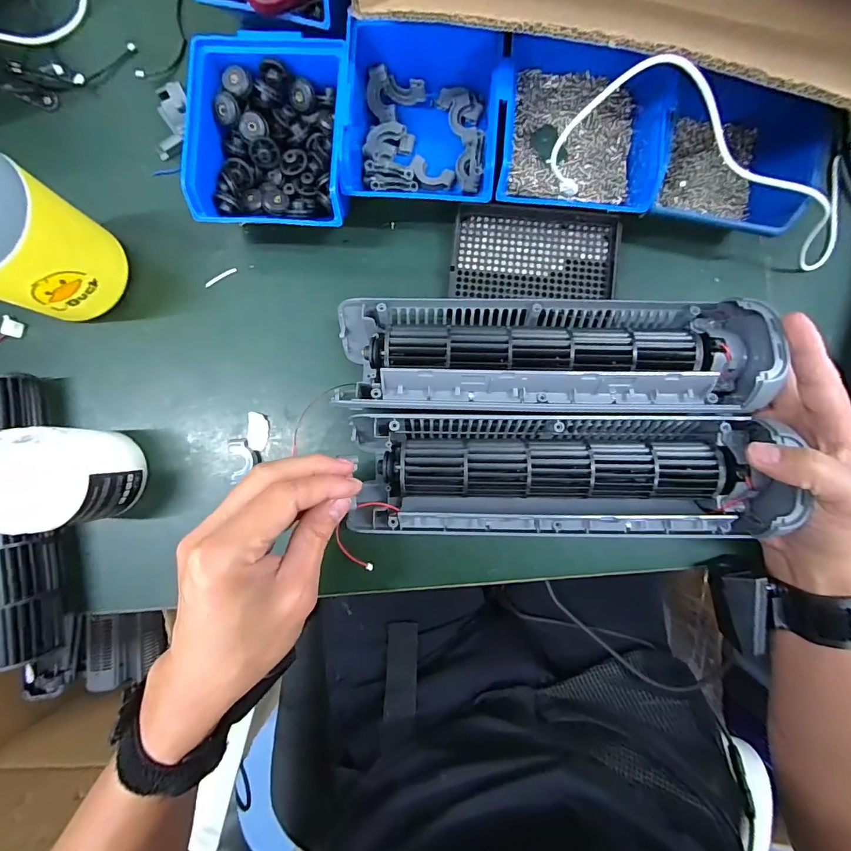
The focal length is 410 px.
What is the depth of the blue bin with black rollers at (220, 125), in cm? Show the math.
Edges: (262, 33), (262, 223)
Actual size ~ 15.4 cm
Size in the image = 223 - 33 = 190 px
Depth = focal length * actual size / size in the image = 410 * 15.4 / 190 = 33.2 cm
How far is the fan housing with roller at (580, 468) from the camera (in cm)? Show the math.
Edges: (359, 499), (812, 502)
Actual size ~ 33.4 cm
Size in the image = sqrt((812 - 359)**2 + (502 - 499)**2) = 453 px
Depth = focal length * actual size / size in the image = 410 * 33.4 / 453 = 30.2 cm
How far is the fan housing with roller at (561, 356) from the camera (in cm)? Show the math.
Edges: (342, 350), (787, 356)
Actual size ~ 32.9 cm
Size in the image = sqrt((787 - 342)**2 + (356 - 350)**2) = 445 px
Depth = focal length * actual size / size in the image = 410 * 32.9 / 445 = 30.3 cm
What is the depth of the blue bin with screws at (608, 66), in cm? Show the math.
Edges: (505, 119), (670, 139)
Actual size ~ 13.0 cm
Size in the image = sqrt((670 - 505)**2 + (139 - 119)**2) = 166 px
Depth = focal length * actual size / size in the image = 410 * 13.0 / 166 = 32.1 cm
